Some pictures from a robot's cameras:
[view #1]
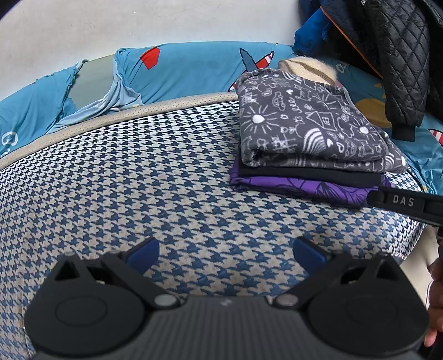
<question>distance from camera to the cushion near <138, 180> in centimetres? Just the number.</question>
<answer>32.8</answer>
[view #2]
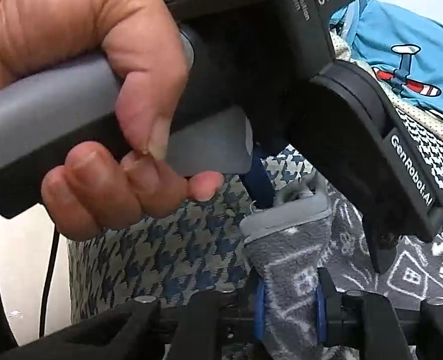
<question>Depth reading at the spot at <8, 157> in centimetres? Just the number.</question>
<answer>10.3</answer>
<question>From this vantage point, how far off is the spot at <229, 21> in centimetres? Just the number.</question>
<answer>12.3</answer>
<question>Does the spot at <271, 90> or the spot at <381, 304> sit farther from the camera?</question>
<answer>spot at <271, 90></answer>
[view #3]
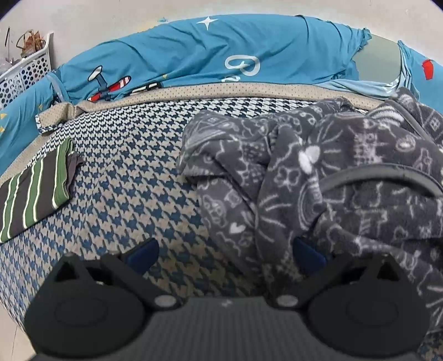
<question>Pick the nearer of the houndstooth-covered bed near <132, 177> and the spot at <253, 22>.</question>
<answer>houndstooth-covered bed near <132, 177></answer>
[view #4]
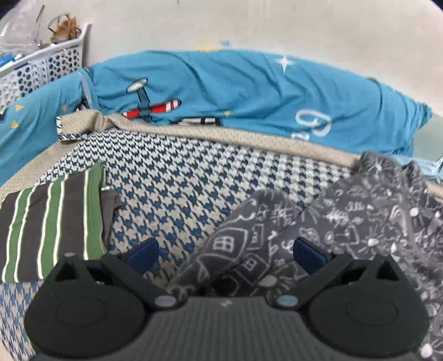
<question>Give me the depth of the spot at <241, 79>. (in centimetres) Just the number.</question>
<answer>36.2</answer>
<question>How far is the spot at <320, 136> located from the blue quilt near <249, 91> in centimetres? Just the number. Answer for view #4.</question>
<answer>16.5</answer>
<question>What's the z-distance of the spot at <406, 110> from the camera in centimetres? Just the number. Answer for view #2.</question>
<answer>57.9</answer>
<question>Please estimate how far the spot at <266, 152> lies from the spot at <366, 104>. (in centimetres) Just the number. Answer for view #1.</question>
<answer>45.7</answer>
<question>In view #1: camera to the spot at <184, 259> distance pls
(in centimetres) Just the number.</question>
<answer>23.7</answer>
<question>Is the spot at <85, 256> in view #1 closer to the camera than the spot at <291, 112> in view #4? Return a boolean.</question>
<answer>true</answer>
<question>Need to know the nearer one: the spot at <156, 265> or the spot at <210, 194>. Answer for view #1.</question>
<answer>spot at <156, 265></answer>
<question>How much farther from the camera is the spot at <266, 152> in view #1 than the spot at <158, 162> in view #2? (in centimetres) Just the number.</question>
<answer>14.6</answer>
